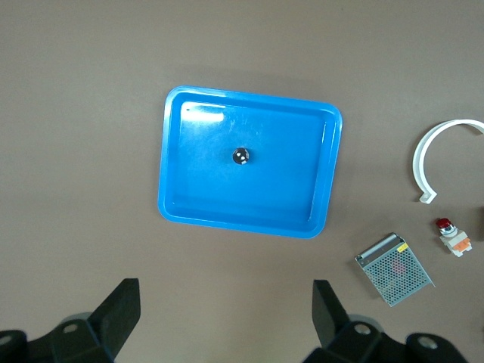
I'm wondering whether the blue tray is less wide than 60 centimetres. Return JSON. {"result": true}
